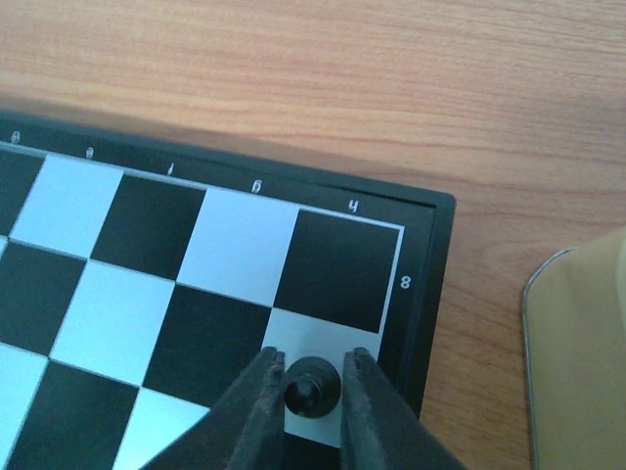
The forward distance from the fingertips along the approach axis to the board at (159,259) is 1.3 in.
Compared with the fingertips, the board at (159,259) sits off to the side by 2.0 in left.
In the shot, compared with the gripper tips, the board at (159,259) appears higher.
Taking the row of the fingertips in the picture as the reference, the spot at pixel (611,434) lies below it.
